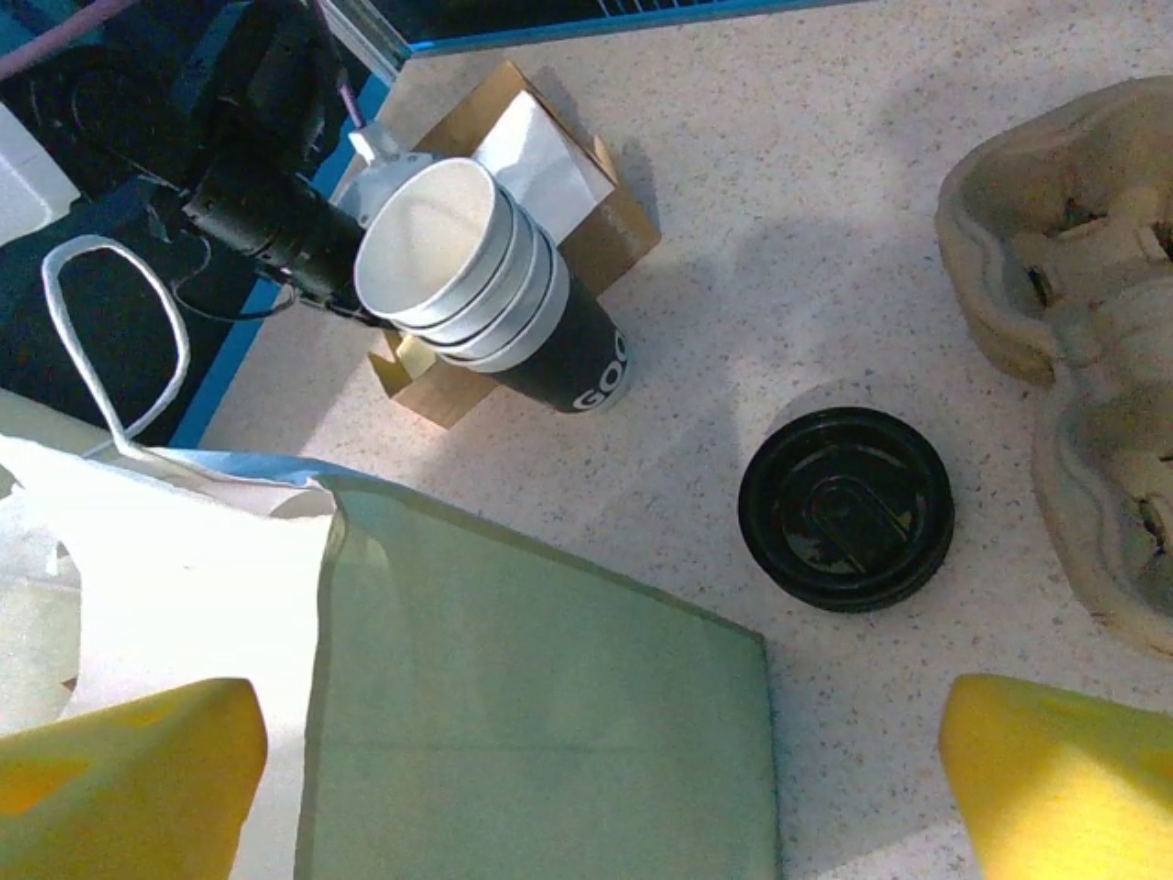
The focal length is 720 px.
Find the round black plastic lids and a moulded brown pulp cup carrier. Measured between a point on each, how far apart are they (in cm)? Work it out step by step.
Round black plastic lids: pixel (847, 510), depth ≈ 32.8 cm
Moulded brown pulp cup carrier: pixel (1082, 330), depth ≈ 25.4 cm
Offset across the image ≈ 9.2 cm
Depth offset = 32.8 − 25.4 = 7.4 cm
Straight-line distance = √(offset across the image² + depth offset²) = √(9.2² + 7.4²) = 11.8 cm
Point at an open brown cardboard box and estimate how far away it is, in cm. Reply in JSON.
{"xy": [624, 217], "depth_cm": 46.3}
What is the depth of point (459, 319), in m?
0.340
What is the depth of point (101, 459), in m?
0.208
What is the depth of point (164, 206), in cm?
38.8
